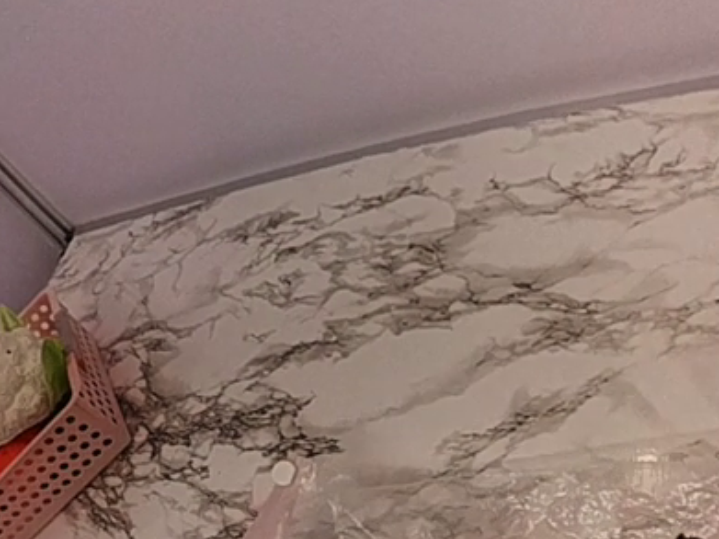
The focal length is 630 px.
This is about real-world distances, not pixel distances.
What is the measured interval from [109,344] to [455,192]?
407 mm

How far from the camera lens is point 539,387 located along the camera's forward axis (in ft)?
1.32

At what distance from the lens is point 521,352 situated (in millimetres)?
425

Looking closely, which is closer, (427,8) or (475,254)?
(475,254)

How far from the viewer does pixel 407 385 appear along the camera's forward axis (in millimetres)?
452

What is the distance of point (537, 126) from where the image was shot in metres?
0.56

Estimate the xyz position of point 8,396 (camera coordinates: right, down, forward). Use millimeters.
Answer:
(-307, 110, 489)

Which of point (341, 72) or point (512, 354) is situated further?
point (341, 72)

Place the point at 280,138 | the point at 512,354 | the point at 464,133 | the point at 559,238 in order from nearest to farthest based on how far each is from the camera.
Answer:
the point at 512,354 → the point at 559,238 → the point at 464,133 → the point at 280,138

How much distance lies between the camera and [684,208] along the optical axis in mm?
429

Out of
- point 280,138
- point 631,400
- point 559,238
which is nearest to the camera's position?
point 631,400

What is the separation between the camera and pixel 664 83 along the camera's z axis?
52.0 centimetres

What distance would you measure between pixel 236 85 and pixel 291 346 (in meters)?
0.30

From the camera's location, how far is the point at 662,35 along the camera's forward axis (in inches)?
19.53

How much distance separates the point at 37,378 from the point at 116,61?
366mm

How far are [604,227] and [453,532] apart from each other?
0.25 m

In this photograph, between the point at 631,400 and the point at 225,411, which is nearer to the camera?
the point at 631,400

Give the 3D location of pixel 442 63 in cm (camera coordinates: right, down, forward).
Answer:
(7.9, -19.7, 58.3)

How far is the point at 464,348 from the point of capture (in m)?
0.45

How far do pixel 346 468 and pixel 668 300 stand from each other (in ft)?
0.82

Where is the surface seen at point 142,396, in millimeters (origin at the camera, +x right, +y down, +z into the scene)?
(-210, 122, 581)

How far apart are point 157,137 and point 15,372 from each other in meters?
0.36

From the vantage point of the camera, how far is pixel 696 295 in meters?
0.38
